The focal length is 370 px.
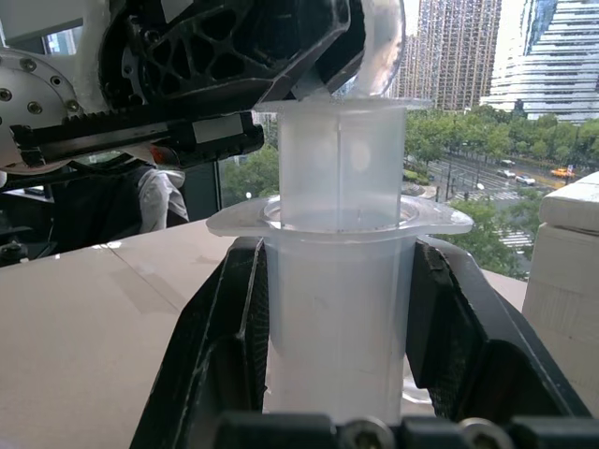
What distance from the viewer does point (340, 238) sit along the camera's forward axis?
7.7cm

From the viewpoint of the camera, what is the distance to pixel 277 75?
0.08 m

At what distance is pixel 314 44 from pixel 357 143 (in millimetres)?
22

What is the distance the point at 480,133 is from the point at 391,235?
805mm

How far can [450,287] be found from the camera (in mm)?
69

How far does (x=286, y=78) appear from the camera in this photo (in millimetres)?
80

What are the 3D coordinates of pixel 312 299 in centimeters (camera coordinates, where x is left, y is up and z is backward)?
(-0.4, -1.7, -8.2)

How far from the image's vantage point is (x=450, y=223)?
0.08 m

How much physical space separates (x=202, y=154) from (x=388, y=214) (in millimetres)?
66

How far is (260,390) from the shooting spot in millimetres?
71

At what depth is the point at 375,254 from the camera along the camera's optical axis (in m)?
0.08

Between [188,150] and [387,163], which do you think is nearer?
[387,163]

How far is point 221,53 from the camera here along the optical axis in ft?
0.27

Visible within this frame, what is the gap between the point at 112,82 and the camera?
12.1cm

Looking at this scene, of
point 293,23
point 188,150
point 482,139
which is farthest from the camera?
point 482,139

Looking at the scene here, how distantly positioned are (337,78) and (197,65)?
0.03 meters

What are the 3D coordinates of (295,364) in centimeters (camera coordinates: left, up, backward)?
(0.0, -3.4, -8.8)

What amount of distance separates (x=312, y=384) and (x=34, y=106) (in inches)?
6.78

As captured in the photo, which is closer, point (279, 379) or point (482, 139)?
point (279, 379)

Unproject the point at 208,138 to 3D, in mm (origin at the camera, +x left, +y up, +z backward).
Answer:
(27, 27, -115)

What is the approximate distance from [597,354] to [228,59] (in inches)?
9.50

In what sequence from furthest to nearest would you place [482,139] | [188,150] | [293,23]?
[482,139], [188,150], [293,23]
